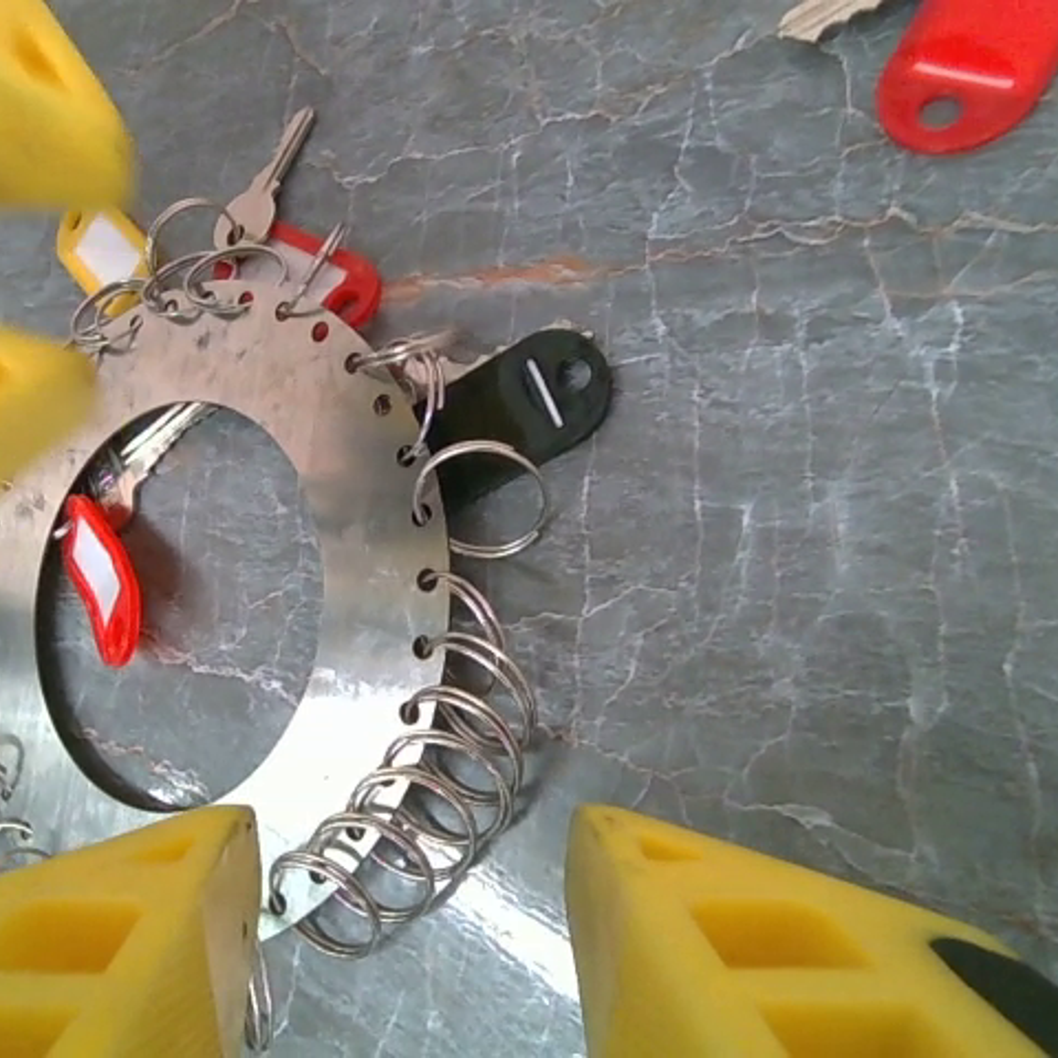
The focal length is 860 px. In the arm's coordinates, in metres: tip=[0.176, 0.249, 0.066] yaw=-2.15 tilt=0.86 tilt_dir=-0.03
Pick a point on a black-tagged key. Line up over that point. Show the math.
Black-tagged key: pixel (547, 395)
Spot straight below the gripper: (587, 814)
Offset right in the image ≈ -0.001 m
Offset up in the image ≈ 0.070 m
Image right, in the arm's axes = (cos(yaw), sin(yaw)) = (cos(-2.15), sin(-2.15)) = (-0.547, -0.837)
Image up, in the arm's axes = (-sin(yaw), cos(yaw)) = (0.837, -0.547)
Move = offset right × image right + offset up × image up = -0.001 × (-0.547, -0.837) + 0.070 × (0.837, -0.547) = (0.059, -0.037) m
Target = tip + move = (0.176, 0.249) + (0.059, -0.037) = (0.235, 0.212) m
Distance to move = √(0.059² + (-0.037)²) = 0.070 m
Lined up to begin with (within 0.02 m)? 0.070 ≥ 0.02, so no
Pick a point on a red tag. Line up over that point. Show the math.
Red tag: pixel (100, 578)
Spot straight below the gripper: (587, 814)
Offset right in the image ≈ -0.108 m
Offset up in the image ≈ 0.046 m
Image right, in the arm's axes = (cos(yaw), sin(yaw)) = (cos(-2.15), sin(-2.15)) = (-0.547, -0.837)
Image up, in the arm's axes = (-sin(yaw), cos(yaw)) = (0.837, -0.547)
Move = offset right × image right + offset up × image up = -0.108 × (-0.547, -0.837) + 0.046 × (0.837, -0.547) = (0.098, 0.065) m
Target = tip + move = (0.176, 0.249) + (0.098, 0.065) = (0.274, 0.314) m
Distance to move = √(0.098² + 0.065²) = 0.118 m
Lined up to begin with (within 0.02 m)? 0.118 ≥ 0.02, so no
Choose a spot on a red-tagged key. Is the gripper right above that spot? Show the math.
Red-tagged key: pixel (340, 289)
Spot straight below the gripper: (587, 814)
Offset right in the image ≈ -0.044 m
Offset up in the image ≈ 0.102 m
Image right, in the arm's axes = (cos(yaw), sin(yaw)) = (cos(-2.15), sin(-2.15)) = (-0.547, -0.837)
Image up, in the arm's axes = (-sin(yaw), cos(yaw)) = (0.837, -0.547)
Move = offset right × image right + offset up × image up = -0.044 × (-0.547, -0.837) + 0.102 × (0.837, -0.547) = (0.109, -0.019) m
Target = tip + move = (0.176, 0.249) + (0.109, -0.019) = (0.285, 0.230) m
Distance to move = √(0.109² + (-0.019)²) = 0.111 m
Lined up (within 0.02 m)? 0.111 ≥ 0.02, so no
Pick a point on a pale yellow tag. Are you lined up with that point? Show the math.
Pale yellow tag: pixel (100, 241)
Spot straight below the gripper: (587, 814)
Offset right in the image ≈ -0.123 m
Offset up in the image ≈ 0.139 m
Image right, in the arm's axes = (cos(yaw), sin(yaw)) = (cos(-2.15), sin(-2.15)) = (-0.547, -0.837)
Image up, in the arm's axes = (-sin(yaw), cos(yaw)) = (0.837, -0.547)
Move = offset right × image right + offset up × image up = -0.123 × (-0.547, -0.837) + 0.139 × (0.837, -0.547) = (0.184, 0.027) m
Target = tip + move = (0.176, 0.249) + (0.184, 0.027) = (0.360, 0.276) m
Distance to move = √(0.184² + 0.027²) = 0.186 m
Lined up (within 0.02 m)? 0.186 ≥ 0.02, so no
